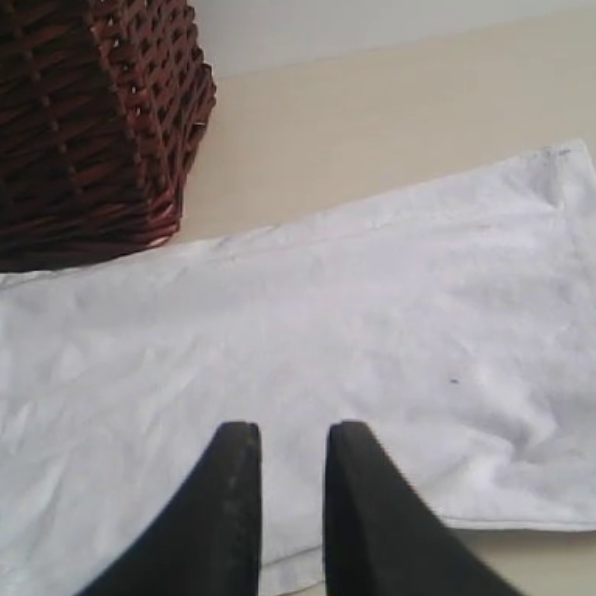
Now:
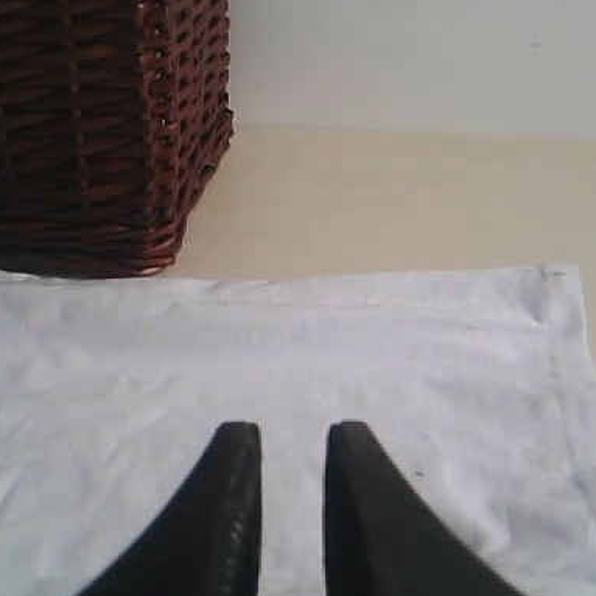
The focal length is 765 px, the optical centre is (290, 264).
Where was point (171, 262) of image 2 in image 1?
[177, 228]
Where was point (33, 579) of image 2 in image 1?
[96, 558]
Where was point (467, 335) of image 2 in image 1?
[482, 235]
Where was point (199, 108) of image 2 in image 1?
[172, 69]
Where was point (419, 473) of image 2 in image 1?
[454, 381]
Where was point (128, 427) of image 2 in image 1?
[161, 396]
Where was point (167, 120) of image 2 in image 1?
[137, 87]
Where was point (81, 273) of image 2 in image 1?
[91, 258]
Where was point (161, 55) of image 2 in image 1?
[113, 22]
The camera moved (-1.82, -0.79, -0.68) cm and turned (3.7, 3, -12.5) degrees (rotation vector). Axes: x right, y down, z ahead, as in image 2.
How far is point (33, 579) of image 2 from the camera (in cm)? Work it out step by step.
In image 1: (96, 558)
Lens distortion: small
Corrected for the turn = (96, 558) rotated by (-3.7, -3, 12.5) degrees = (-20, 565)
Disparity in x = -20 - 33 = -53 px
Pixels from centre = -20 - 290 = -310 px
Depth = (focal length * move right - pixels from centre * move ahead) / disparity = (765 * (-1.82) - (-310) * (-0.68)) / (-53) = (-1392.3 - 210.8) / (-53) = -1603.1 / (-53) = 30.2 cm
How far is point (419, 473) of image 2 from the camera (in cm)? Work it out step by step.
In image 1: (454, 381)
Lens distortion: small
Corrected for the turn = (454, 381) rotated by (-3.7, -3, 12.5) degrees = (380, 459)
Disparity in x = 380 - 419 = -39 px
Pixels from centre = 380 - 290 = 90 px
Depth = (focal length * move right - pixels from centre * move ahead) / disparity = (765 * (-1.82) - 90 * (-0.68)) / (-39) = (-1392.3 - (-61.2)) / (-39) = -1331.1 / (-39) = 34.1 cm
